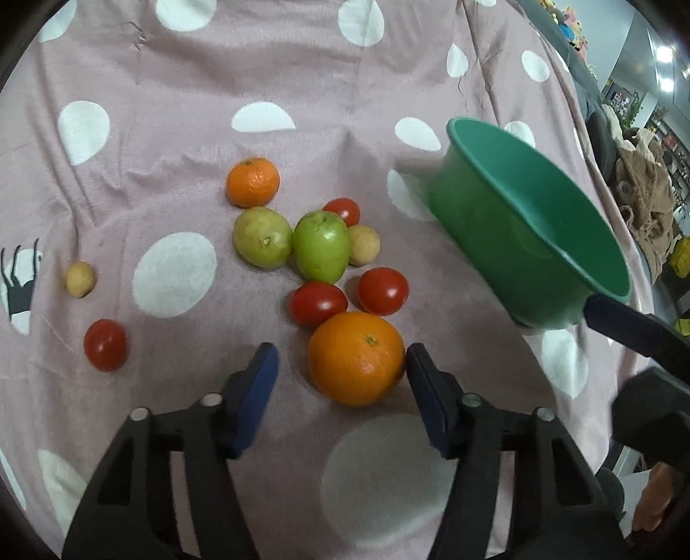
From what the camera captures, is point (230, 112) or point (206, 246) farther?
point (230, 112)

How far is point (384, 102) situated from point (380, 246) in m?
0.244

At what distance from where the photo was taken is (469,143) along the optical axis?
0.684 feet

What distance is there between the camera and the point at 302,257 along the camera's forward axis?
0.144 metres

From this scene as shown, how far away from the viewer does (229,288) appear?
15.3 centimetres

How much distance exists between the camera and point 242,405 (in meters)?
0.073

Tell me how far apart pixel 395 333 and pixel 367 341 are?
0.64 inches

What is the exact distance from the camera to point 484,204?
127 mm

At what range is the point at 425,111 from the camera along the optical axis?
1.031 ft

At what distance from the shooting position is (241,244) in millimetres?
149

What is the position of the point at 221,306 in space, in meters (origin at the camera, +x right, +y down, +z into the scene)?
(-0.074, 0.015, 0.146)

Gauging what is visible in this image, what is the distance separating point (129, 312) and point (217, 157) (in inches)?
5.59

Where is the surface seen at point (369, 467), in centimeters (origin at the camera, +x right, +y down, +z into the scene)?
(1.1, 8.3, 9.7)

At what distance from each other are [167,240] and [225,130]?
0.394 ft

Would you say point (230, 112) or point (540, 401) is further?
point (230, 112)

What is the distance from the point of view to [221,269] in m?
0.160

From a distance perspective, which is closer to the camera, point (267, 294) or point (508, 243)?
point (508, 243)

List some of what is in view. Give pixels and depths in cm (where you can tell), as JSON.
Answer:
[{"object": "small yellowish fruit", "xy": [79, 279]}, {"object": "green fruit", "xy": [321, 252], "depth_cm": 14.2}, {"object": "pink polka-dot blanket", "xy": [302, 107], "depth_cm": 25.1}, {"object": "large orange", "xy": [355, 357], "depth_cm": 10.4}, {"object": "yellow-green fruit", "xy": [262, 237], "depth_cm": 14.4}, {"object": "lone tomato", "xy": [105, 344]}]
